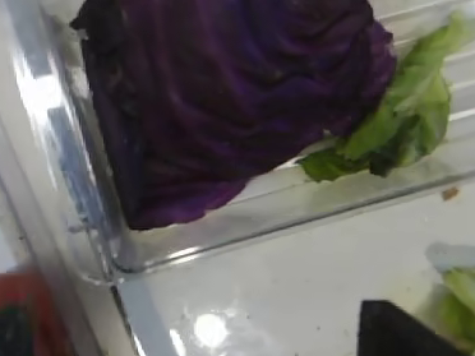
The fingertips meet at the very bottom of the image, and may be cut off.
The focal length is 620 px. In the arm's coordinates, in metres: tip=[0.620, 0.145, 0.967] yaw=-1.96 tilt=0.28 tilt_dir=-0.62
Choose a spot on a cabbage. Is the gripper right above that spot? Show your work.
Cabbage: at (236, 46)
Spot straight below the gripper: (169, 239)
Gap right in the image ≈ 0.020 m
Gap up in the image ≈ 0.069 m
Image right, in the arm's axes = (cos(yaw), sin(yaw)) = (cos(-1.96), sin(-1.96)) = (-0.379, -0.925)
Image up, in the arm's axes = (-sin(yaw), cos(yaw)) = (0.925, -0.379)
Move = gap right × image right + gap up × image up = 0.020 × (-0.379, -0.925) + 0.069 × (0.925, -0.379) = (0.056, -0.045) m
Goal = tip + move = (0.620, 0.145) + (0.056, -0.045) = (0.676, 0.100) m
Length of the move = √(0.056² + (-0.045)²) = 0.072 m
Lined up (within 0.02 m)? 0.072 ≥ 0.02, so no
